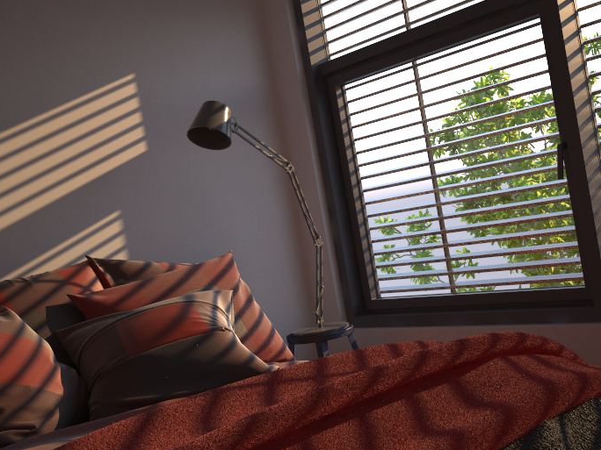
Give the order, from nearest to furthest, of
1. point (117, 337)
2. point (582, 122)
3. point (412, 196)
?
point (117, 337) → point (582, 122) → point (412, 196)

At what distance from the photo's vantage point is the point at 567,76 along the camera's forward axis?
3.10 metres

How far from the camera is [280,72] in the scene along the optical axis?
170 inches

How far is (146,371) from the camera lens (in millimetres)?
2510

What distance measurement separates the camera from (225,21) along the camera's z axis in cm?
417

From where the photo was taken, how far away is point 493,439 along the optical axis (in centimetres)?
170

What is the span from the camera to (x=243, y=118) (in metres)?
4.18

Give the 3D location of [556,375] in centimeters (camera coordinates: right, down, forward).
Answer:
(67, 39, 200)

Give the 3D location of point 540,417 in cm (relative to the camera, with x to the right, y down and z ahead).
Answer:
(57, 46, 181)

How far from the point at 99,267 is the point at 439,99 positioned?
1.76 metres

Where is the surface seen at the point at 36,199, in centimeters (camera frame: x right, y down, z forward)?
(-113, -11, 340)

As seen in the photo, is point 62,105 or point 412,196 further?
point 412,196

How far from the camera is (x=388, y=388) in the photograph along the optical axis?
6.02ft

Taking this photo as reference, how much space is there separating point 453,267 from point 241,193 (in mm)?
1172

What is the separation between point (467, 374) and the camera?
2.06 meters

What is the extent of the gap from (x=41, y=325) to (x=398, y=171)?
6.32 ft

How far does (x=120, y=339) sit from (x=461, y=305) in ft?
5.89

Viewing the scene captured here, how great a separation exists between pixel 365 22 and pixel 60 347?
2250 millimetres

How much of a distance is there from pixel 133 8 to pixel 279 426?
2776mm

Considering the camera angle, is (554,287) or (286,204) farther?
(286,204)

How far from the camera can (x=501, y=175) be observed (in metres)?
3.54

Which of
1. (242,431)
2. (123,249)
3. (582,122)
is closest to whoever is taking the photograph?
(242,431)
